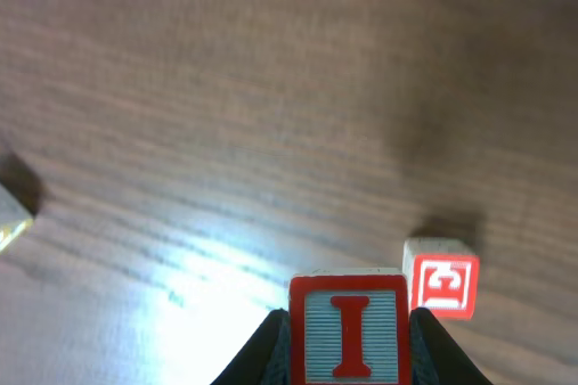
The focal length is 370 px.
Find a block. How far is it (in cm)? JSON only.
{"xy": [349, 305], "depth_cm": 8.7}
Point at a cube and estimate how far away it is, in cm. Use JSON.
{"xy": [7, 216], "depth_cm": 18.6}
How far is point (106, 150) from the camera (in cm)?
19.3
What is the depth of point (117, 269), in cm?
20.3
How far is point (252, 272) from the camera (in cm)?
20.2
